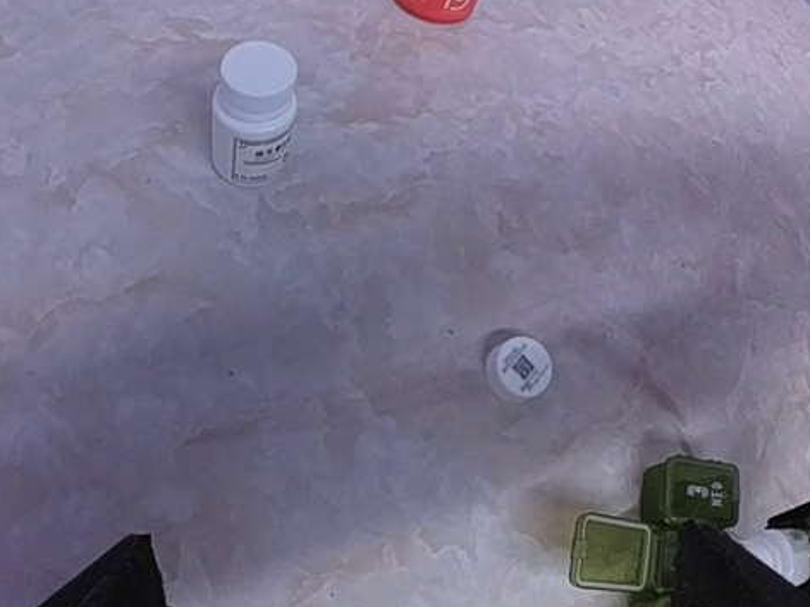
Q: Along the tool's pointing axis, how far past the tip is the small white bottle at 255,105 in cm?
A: 15.2
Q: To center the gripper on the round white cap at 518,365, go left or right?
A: right
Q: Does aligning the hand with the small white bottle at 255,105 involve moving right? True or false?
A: False
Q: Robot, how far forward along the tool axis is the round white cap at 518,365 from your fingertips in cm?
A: 13.6
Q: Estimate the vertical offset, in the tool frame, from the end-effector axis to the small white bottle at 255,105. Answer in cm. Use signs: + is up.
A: 4.9
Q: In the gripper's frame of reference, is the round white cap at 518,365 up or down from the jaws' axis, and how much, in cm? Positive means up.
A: -5.2
